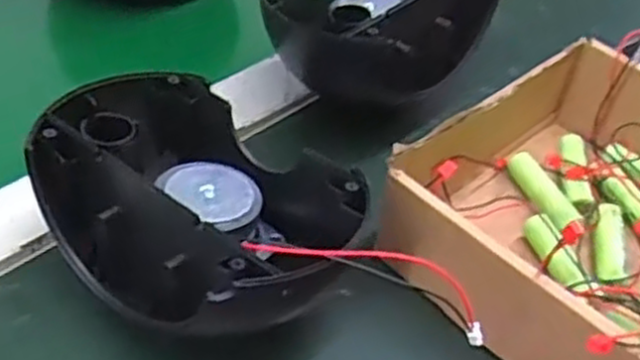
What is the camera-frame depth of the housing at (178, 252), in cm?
32.8
